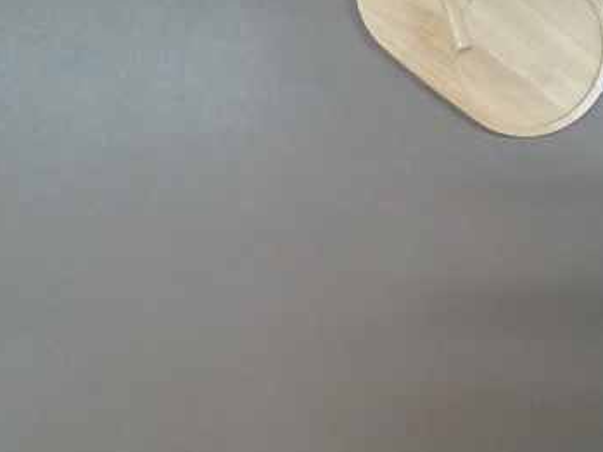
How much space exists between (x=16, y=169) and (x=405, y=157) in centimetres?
31.8

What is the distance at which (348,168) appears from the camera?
55.7 centimetres

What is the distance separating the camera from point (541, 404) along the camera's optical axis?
22.54 inches

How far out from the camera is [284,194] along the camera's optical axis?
56.5 cm

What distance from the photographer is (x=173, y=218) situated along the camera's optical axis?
0.58 meters

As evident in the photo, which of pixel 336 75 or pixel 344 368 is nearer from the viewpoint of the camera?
pixel 336 75

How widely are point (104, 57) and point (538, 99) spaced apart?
1.137 feet

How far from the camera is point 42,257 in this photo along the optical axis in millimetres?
591

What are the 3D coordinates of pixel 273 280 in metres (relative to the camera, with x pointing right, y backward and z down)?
(-0.022, -0.577, 0.047)

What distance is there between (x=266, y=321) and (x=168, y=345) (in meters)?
0.09

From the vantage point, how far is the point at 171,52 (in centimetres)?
55.7

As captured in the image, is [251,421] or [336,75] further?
[251,421]

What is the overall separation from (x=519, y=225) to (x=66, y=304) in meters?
0.39

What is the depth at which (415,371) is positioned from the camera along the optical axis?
0.58m

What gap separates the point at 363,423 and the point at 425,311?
118 mm

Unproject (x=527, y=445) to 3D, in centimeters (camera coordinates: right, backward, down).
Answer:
(20.6, -57.9, 20.1)

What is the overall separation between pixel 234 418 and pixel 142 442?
0.284 ft

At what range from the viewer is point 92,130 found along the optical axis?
57.1cm

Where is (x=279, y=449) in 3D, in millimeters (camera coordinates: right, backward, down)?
(-20, -600, 203)

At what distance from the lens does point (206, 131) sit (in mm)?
563

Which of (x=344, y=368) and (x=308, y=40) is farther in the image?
(x=344, y=368)
